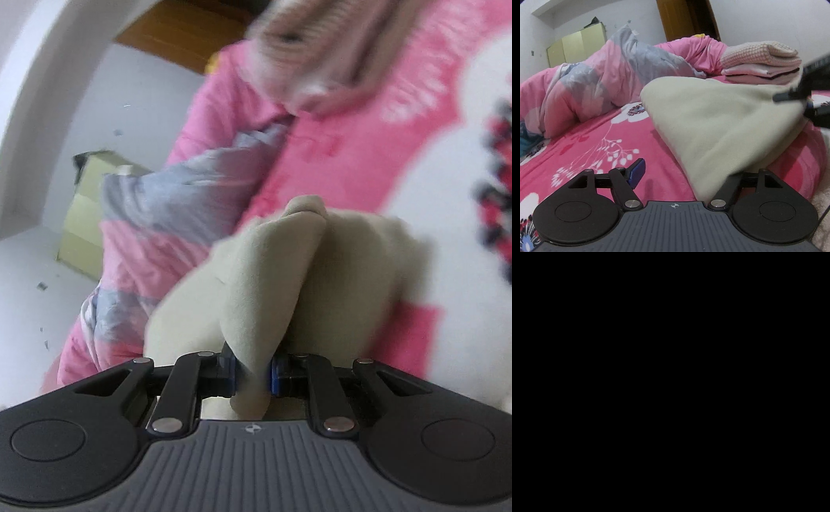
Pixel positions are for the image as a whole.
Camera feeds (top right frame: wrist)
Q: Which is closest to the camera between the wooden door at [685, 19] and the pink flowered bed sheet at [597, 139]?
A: The pink flowered bed sheet.
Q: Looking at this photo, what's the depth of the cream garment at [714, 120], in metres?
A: Approx. 0.142 m.
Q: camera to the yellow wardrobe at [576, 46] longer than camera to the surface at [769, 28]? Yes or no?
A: Yes.
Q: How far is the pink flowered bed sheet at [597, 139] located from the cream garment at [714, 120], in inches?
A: Approx. 12.8 in.
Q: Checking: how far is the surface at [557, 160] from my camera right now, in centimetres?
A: Approx. 28.4 cm.
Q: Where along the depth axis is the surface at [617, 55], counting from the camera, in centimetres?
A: Approx. 54.8 cm.
